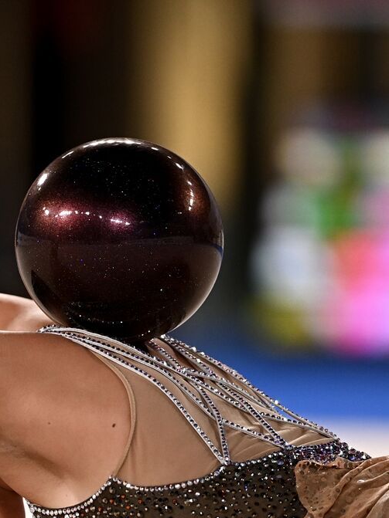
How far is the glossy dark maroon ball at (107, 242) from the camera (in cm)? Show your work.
Endpoints: (15, 242), (224, 242)
Actual size ≈ 18.1 cm
Apparent size = 224 - 15 = 209 px
Focal length ≈ 7960 px
Depth = focal length · actual size / apparent size = 7960 · 18.1 / 209 = 689.4 cm
